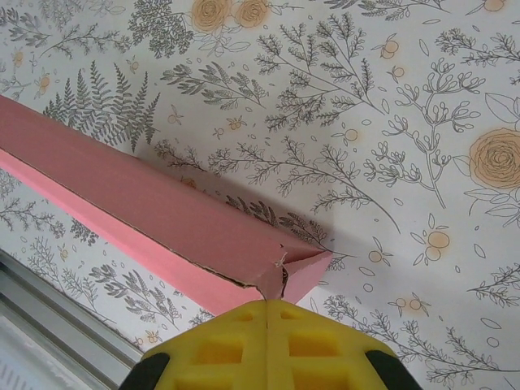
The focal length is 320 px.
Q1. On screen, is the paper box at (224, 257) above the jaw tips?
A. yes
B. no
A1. A

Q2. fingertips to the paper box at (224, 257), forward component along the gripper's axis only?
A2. 1.8 cm.

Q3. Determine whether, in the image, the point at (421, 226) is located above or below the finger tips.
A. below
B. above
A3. B

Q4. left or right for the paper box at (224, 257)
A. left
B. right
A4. A

